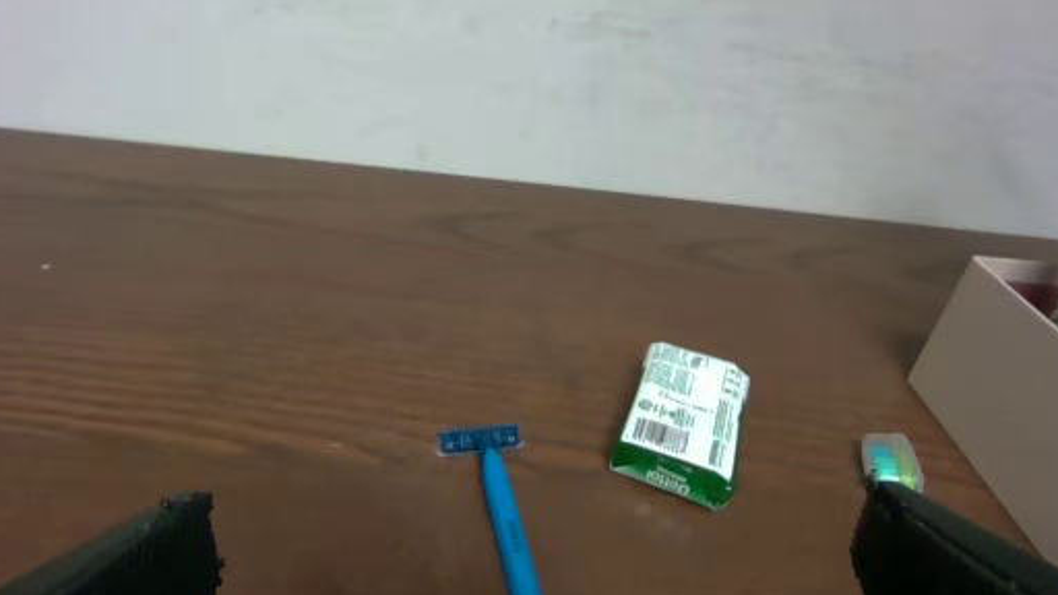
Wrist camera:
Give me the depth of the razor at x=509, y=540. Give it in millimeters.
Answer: 273
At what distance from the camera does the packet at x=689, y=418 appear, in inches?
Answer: 12.9
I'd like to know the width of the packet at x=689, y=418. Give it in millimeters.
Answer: 54
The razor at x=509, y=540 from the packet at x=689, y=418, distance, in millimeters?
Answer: 110
